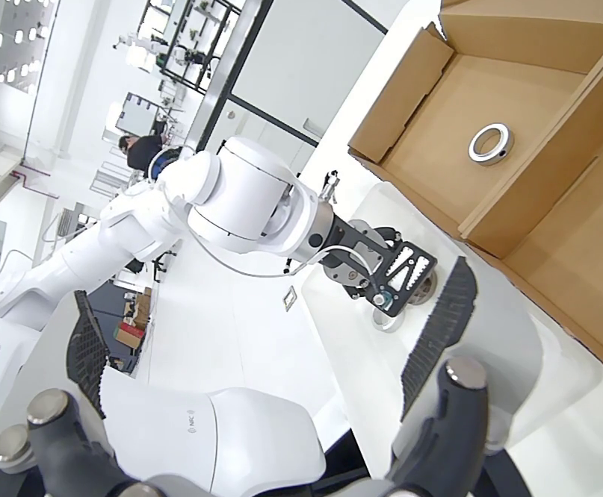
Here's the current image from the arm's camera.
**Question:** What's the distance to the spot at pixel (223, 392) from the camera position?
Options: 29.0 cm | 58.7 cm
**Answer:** 58.7 cm

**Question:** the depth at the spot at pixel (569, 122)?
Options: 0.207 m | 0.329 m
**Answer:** 0.329 m

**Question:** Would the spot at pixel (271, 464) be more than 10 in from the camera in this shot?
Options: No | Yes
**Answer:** Yes

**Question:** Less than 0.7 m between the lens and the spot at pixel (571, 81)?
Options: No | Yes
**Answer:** Yes

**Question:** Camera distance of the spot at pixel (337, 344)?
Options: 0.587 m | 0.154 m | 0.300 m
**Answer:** 0.587 m

